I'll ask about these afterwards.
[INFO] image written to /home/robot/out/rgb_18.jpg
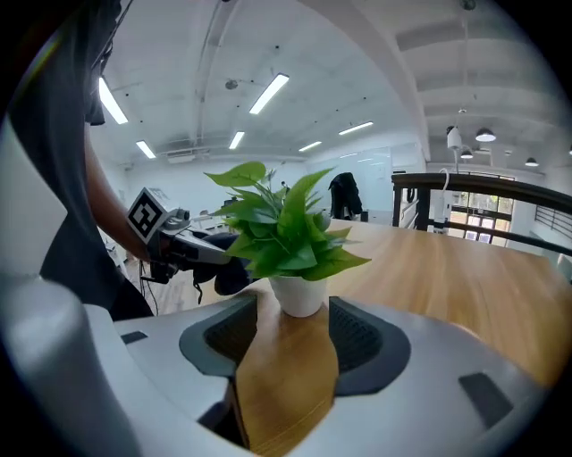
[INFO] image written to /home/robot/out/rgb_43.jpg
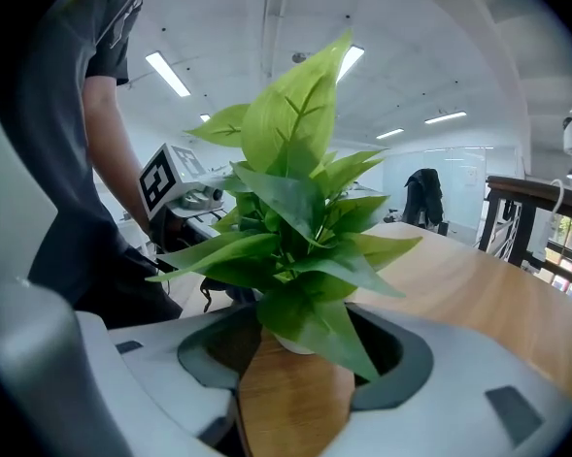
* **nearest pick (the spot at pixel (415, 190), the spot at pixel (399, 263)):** The spot at pixel (399, 263)
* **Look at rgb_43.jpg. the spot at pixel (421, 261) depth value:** 27.5 cm
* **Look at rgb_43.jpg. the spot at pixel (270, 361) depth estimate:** 12.7 cm
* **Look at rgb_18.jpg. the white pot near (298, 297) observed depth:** 18.9 cm
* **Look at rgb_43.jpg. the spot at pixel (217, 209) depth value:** 20.4 cm
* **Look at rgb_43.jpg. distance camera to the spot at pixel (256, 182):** 8.3 cm
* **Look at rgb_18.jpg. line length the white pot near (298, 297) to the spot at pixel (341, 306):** 12.7 cm
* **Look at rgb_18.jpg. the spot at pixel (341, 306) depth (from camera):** 7.5 cm
